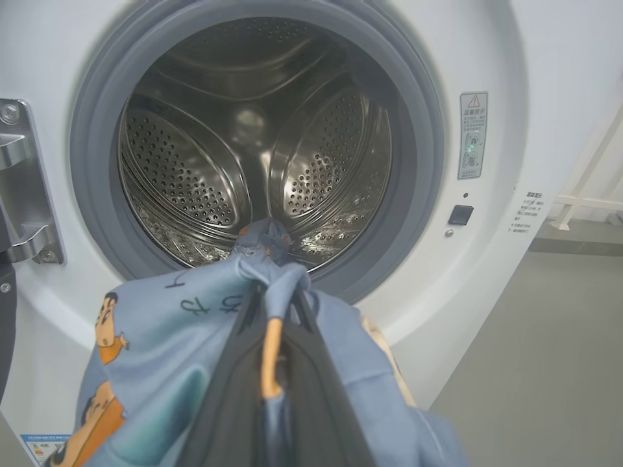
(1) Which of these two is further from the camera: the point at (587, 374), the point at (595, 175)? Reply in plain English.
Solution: From the camera's viewpoint, the farther of the point at (587, 374) and the point at (595, 175) is the point at (595, 175).
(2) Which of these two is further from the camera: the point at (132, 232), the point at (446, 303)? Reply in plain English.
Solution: From the camera's viewpoint, the farther of the point at (132, 232) and the point at (446, 303) is the point at (446, 303).
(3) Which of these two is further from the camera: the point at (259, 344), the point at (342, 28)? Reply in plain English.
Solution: From the camera's viewpoint, the farther of the point at (259, 344) and the point at (342, 28) is the point at (342, 28).
